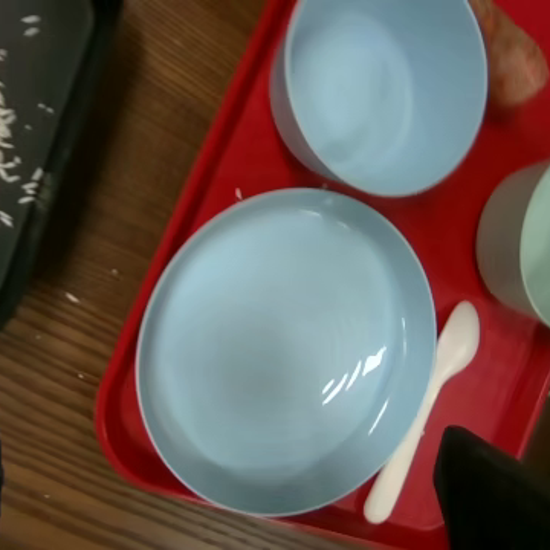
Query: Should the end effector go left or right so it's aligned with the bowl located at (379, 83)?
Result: right
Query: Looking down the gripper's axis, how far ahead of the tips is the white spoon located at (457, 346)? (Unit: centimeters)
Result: 20.4 cm
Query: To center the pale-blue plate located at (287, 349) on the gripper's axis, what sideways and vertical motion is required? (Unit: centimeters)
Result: right: 3.9 cm and down: 9.6 cm
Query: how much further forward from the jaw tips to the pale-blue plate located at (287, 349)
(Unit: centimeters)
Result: 17.5 cm
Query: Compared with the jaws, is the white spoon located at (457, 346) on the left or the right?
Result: right
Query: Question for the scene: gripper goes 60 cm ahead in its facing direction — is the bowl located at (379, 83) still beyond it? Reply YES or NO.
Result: NO
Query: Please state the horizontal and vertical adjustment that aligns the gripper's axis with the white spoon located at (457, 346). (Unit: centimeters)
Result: right: 15.6 cm and down: 11.4 cm
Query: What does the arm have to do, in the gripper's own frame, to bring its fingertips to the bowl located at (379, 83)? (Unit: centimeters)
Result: right: 9.3 cm, up: 4.6 cm and forward: 24.3 cm
